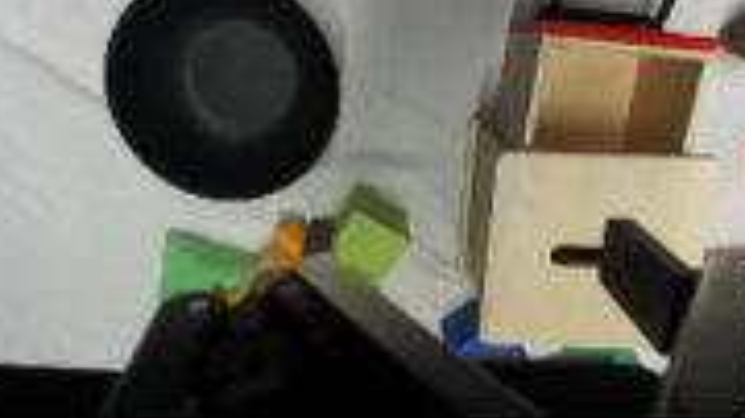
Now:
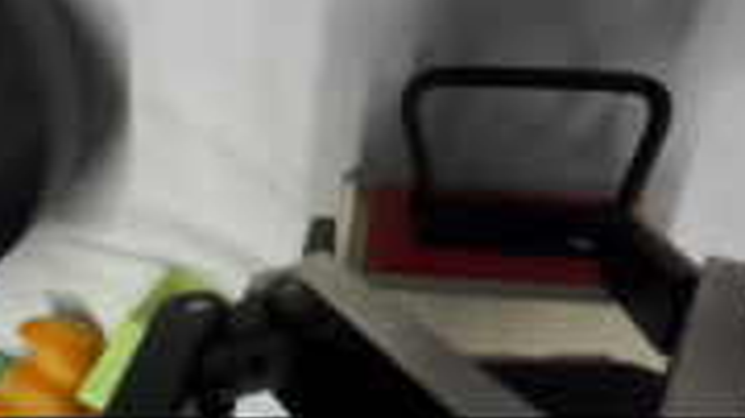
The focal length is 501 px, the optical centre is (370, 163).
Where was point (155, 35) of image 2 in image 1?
[359, 53]
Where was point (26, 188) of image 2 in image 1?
[286, 143]
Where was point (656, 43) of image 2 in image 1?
hidden
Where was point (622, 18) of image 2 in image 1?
hidden
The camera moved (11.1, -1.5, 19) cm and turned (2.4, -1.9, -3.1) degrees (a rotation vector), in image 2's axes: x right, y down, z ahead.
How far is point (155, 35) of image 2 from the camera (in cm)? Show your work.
Match in image 1: (359, 53)
Lens distortion: small
Without the rotation = (359, 53) rotated by (-2.4, 1.9, 3.1) degrees = (381, 75)
Parallax in x = 381 − 155 = 226 px
Pixels from centre = 381 − 370 = 11 px
Depth = (focal length × move right − pixels from centre × move ahead) / parallax = (501 × 11.1 − 11 × 19) / 226 = (5561.1 − 209) / 226 = 5352.1 / 226 = 23.7 cm
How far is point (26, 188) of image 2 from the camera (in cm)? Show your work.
Match in image 1: (286, 143)
Lens distortion: small
Without the rotation = (286, 143) rotated by (-2.4, 1.9, 3.1) degrees = (304, 160)
Parallax in x = 304 − 26 = 278 px
Pixels from centre = 304 − 370 = -66 px
Depth = (focal length × move right − pixels from centre × move ahead) / parallax = (501 × 11.1 − (-66) × 19) / 278 = (5561.1 − (-1254)) / 278 = 6815.1 / 278 = 24.5 cm
